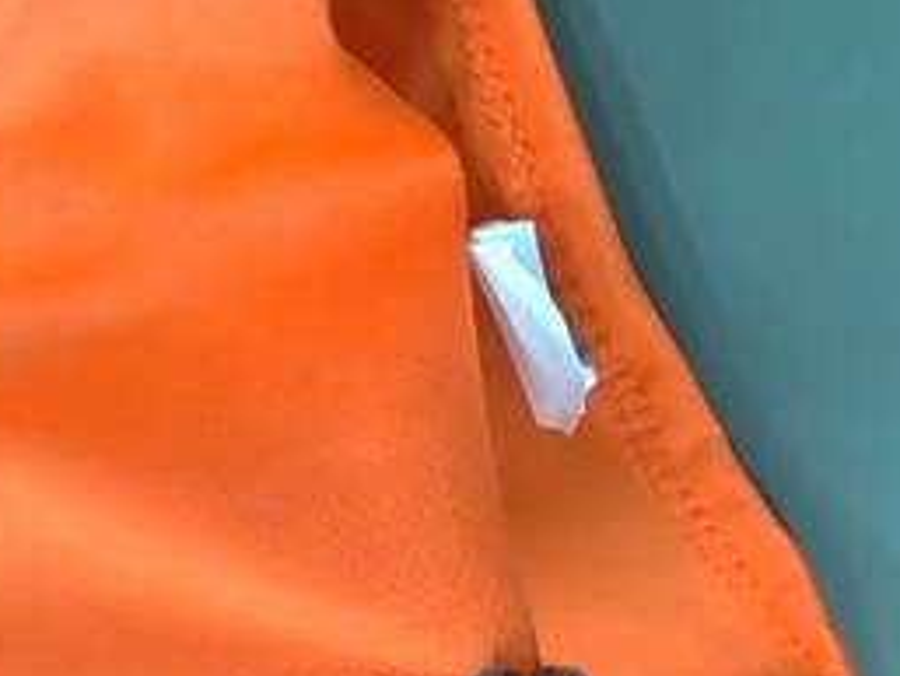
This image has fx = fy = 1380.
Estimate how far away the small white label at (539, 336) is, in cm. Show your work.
Actual size ~ 2.8 cm
Opposite edges: (494, 222), (576, 427)
Size in pixels = sqrt((576 - 494)**2 + (427 - 222)**2) = 221 px
Depth = focal length * actual size / size in pixels = 1380 * 2.8 / 221 = 17.5 cm
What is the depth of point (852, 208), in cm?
17.1
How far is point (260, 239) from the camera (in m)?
0.169
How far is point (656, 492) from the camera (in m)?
0.185
